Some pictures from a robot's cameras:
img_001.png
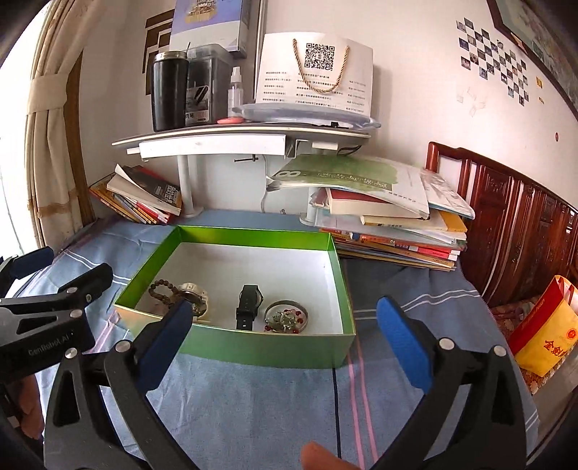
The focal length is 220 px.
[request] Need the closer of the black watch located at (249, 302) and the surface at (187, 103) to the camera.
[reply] I'd say the black watch located at (249, 302).
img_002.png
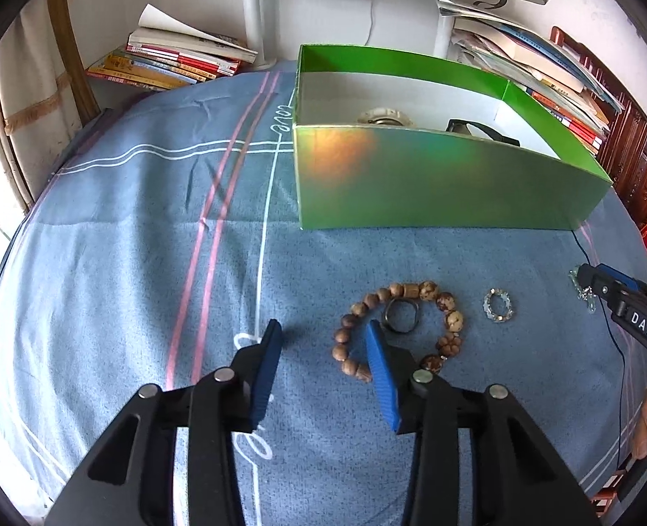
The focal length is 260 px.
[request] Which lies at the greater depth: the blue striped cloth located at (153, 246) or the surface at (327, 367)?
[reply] I think the blue striped cloth located at (153, 246).
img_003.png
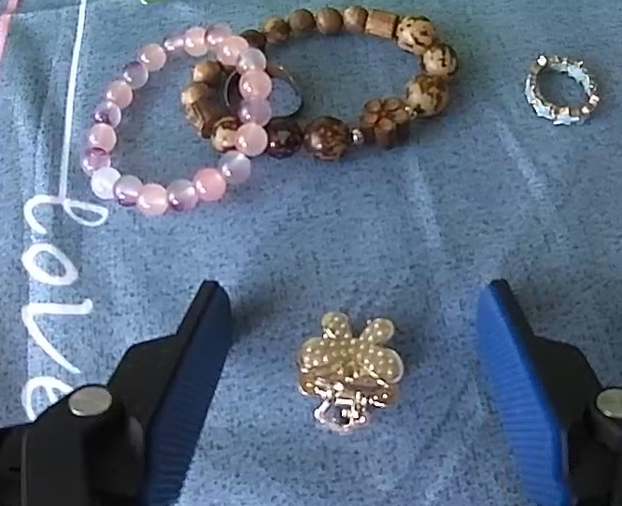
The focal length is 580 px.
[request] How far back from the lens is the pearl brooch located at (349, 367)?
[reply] The depth is 11.6 cm.
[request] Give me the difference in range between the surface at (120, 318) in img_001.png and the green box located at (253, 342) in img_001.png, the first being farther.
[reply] The surface at (120, 318) in img_001.png is 5.9 cm farther back.
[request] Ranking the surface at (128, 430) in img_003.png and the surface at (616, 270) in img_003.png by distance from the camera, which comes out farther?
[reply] The surface at (616, 270) in img_003.png, I'd say.
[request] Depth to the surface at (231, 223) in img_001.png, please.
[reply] I'd say 56.5 cm.
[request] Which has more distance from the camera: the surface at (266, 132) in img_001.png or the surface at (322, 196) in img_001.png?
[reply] I'd go with the surface at (322, 196) in img_001.png.
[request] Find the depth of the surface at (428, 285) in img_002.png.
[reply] 13.5 cm.
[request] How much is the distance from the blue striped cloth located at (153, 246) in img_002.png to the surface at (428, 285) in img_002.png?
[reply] Somewhere around 17.9 cm.
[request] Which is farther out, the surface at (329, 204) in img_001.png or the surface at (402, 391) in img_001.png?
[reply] The surface at (329, 204) in img_001.png, by depth.
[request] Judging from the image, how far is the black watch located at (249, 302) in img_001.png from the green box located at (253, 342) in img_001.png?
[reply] I get 6.8 cm.
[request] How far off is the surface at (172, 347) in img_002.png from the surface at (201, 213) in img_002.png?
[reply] It comes to 9.7 cm.
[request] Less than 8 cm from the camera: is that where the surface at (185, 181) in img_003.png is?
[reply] No
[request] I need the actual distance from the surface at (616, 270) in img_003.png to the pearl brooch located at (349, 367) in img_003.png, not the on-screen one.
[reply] Straight line: 7.1 cm.
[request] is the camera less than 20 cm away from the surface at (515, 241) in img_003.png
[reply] Yes
